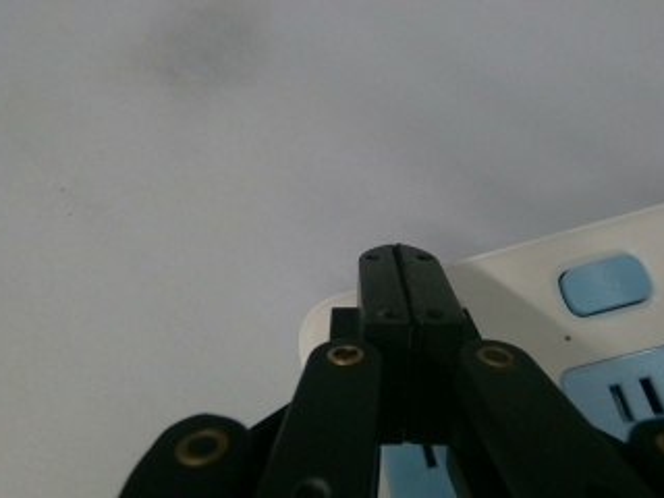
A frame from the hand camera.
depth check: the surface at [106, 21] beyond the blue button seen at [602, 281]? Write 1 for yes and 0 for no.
1
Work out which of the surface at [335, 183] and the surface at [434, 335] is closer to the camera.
the surface at [434, 335]
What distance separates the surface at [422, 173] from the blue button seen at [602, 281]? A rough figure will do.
67 mm
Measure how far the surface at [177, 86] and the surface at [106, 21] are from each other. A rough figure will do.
62 mm
